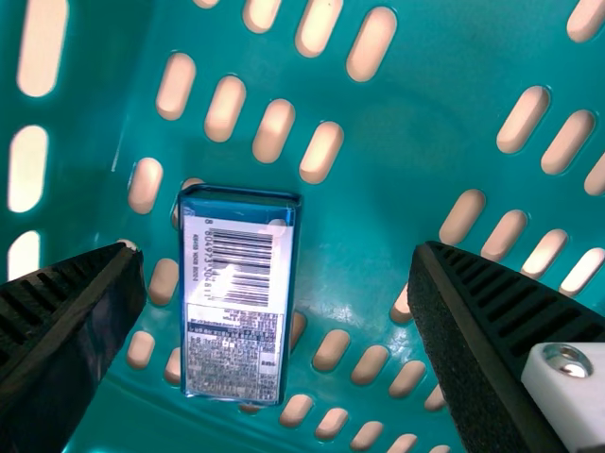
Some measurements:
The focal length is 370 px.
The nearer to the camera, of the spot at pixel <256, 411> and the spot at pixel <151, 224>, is the spot at pixel <151, 224>.
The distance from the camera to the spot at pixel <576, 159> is 12.6 cm.
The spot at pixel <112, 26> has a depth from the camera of 10.2 cm.
